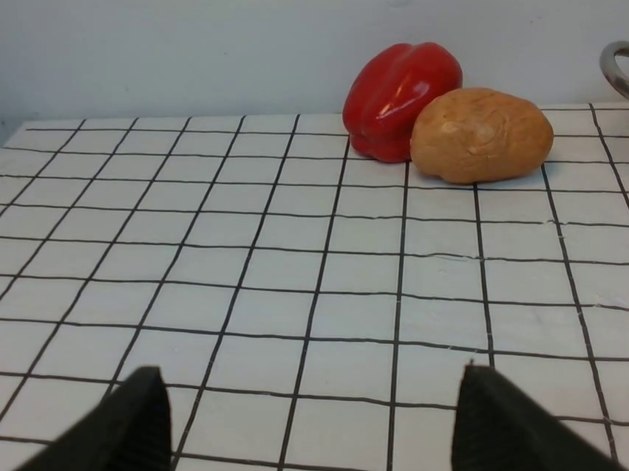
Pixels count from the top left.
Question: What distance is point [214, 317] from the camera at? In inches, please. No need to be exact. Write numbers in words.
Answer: fourteen inches

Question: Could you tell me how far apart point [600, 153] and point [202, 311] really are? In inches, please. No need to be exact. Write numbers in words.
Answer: twelve inches

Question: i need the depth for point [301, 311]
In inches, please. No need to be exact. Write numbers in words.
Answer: fourteen inches

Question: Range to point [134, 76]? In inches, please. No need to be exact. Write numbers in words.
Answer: twenty-three inches

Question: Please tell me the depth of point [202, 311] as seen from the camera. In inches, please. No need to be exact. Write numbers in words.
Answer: fifteen inches

